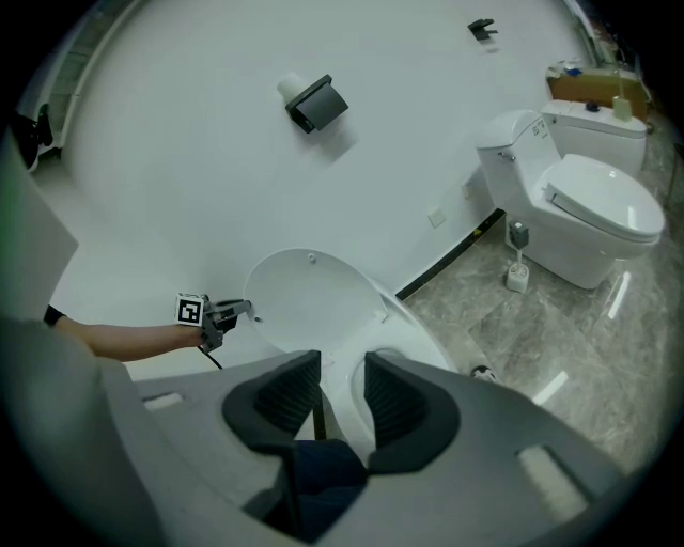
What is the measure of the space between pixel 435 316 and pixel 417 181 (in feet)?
2.328

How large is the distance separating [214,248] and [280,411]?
83.8cm

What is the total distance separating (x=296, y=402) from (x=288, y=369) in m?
0.026

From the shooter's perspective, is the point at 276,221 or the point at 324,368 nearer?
the point at 324,368

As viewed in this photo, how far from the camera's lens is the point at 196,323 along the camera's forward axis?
0.287 m

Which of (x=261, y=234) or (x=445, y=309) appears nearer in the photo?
(x=261, y=234)

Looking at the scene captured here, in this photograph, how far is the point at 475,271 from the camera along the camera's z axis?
2.558ft

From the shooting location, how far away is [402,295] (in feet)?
3.273

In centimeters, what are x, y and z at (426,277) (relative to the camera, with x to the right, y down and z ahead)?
(53.7, 3.5, 95.1)

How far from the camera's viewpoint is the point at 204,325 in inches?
12.09

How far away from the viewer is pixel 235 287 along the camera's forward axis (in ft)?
2.540

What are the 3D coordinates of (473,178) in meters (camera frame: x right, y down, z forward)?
(0.712, -0.500, 0.655)

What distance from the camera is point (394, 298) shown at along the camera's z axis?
51.6 cm

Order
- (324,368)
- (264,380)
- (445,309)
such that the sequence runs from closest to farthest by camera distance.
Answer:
(264,380) → (324,368) → (445,309)

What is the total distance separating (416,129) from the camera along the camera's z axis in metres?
0.518

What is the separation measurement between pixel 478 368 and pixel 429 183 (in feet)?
2.837

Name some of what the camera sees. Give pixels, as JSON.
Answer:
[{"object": "raised lid", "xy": [311, 299]}, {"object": "paper holder", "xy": [315, 100]}]

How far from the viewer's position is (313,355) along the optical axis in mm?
96
